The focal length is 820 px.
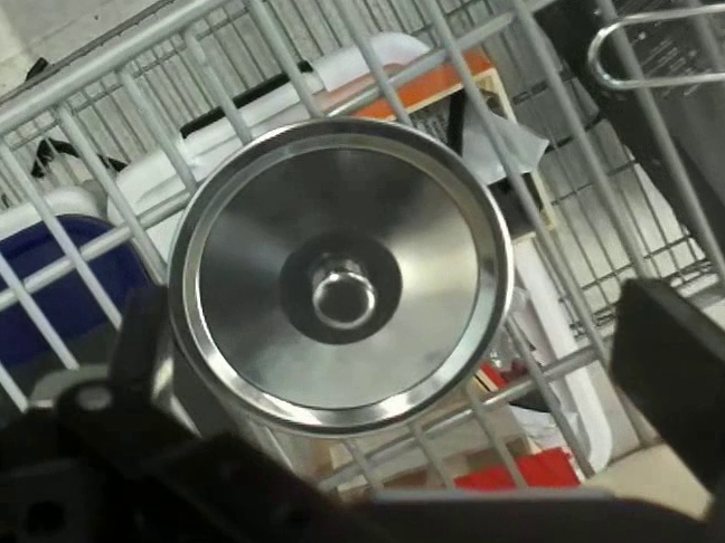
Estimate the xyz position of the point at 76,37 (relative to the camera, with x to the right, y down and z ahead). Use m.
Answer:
(-0.322, -0.265, 0.883)

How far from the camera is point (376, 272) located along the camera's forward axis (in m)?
0.252

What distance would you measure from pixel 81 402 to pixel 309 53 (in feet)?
2.680

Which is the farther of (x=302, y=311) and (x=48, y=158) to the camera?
(x=48, y=158)

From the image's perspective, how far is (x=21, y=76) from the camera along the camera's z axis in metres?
0.888

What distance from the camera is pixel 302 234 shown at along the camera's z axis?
0.250 metres

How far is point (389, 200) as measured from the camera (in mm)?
250

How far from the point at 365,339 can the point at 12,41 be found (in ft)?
2.578

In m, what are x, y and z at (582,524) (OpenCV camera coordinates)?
(0.024, 0.028, 0.099)

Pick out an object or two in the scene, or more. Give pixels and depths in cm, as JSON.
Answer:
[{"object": "lid", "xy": [339, 192], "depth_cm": 24.9}]

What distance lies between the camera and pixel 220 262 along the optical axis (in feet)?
0.821

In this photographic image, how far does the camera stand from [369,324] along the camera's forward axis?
0.253 m

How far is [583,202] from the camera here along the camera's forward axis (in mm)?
1021

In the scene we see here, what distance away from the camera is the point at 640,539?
0.097 meters

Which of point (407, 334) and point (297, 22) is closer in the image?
point (407, 334)

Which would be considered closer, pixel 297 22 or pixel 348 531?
pixel 348 531

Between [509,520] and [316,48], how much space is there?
0.836m

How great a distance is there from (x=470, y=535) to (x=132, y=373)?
5.6cm
